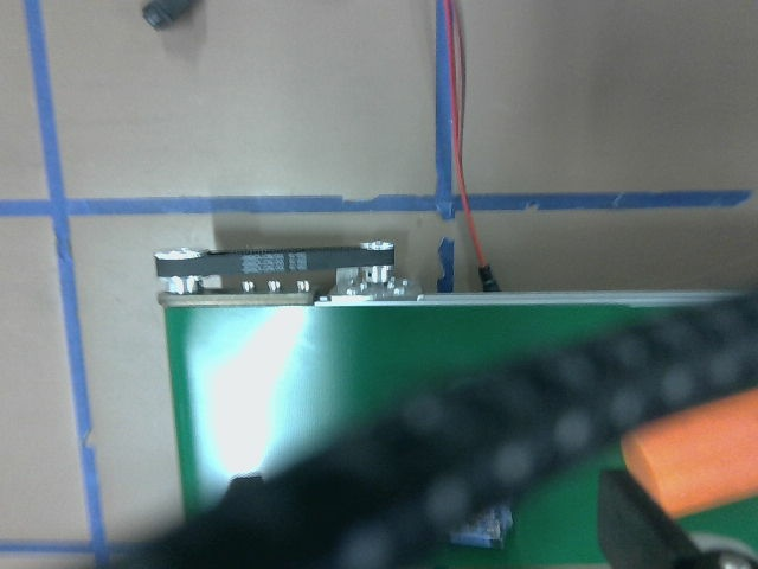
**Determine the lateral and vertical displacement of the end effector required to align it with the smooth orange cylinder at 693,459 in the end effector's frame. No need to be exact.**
5 inches to the right, 1 inch down

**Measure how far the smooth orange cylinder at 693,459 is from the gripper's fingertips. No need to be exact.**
6 inches

